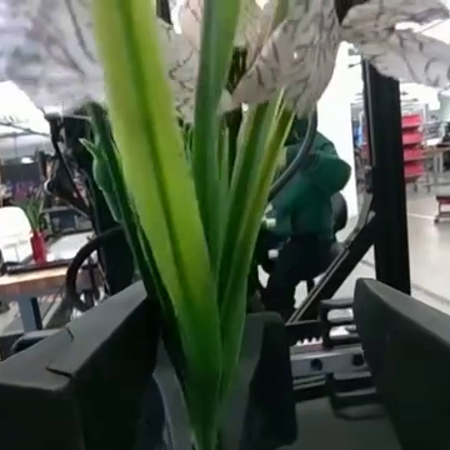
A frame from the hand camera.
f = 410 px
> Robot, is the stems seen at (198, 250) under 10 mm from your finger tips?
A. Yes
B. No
B
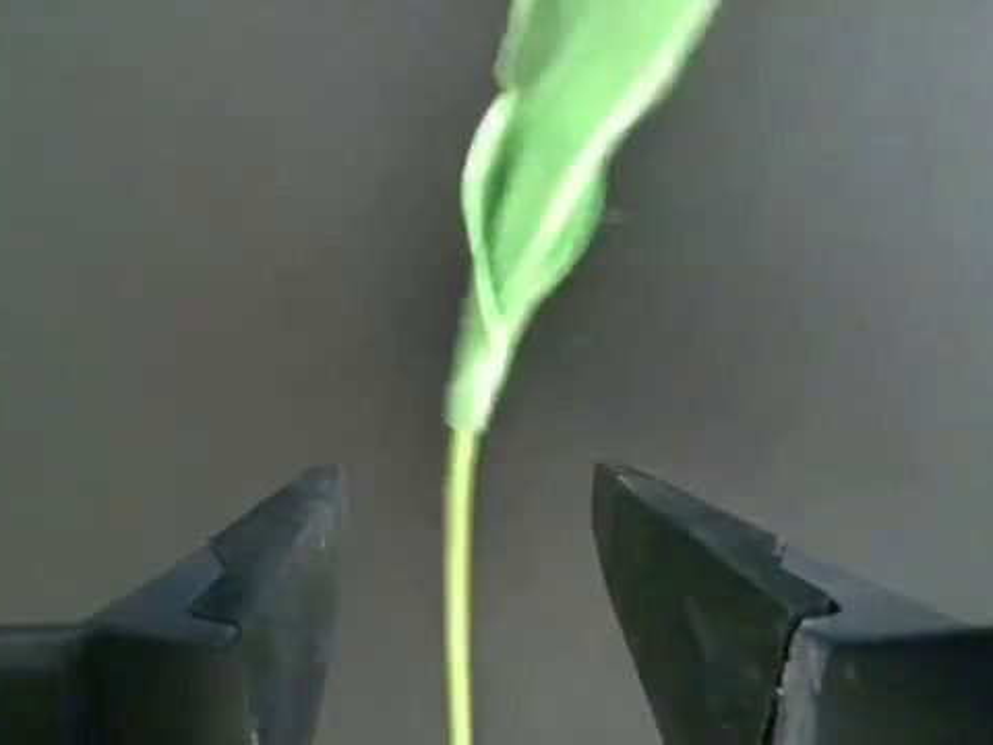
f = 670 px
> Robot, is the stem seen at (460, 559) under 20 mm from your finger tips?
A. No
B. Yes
A
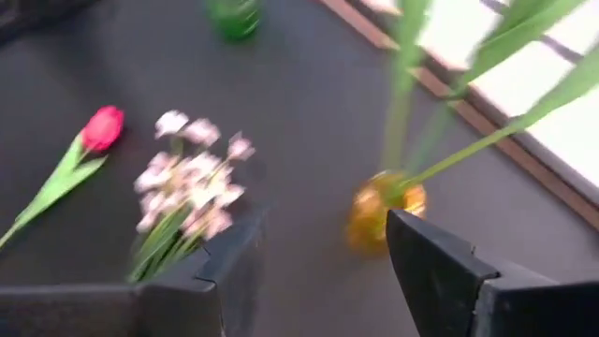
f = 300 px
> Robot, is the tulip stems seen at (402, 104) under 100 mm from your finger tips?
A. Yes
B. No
B
